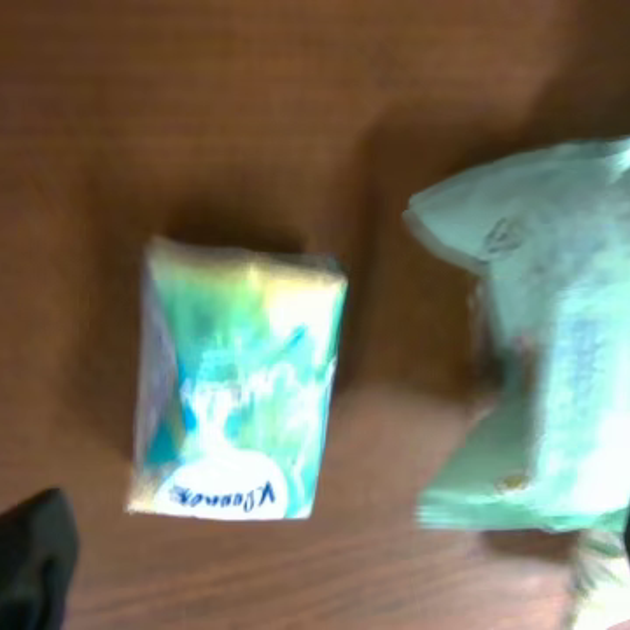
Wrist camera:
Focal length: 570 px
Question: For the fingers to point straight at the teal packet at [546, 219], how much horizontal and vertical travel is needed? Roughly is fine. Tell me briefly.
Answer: 5 cm to the right and 3 cm up.

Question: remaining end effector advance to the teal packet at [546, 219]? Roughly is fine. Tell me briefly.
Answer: Something like 8 cm.

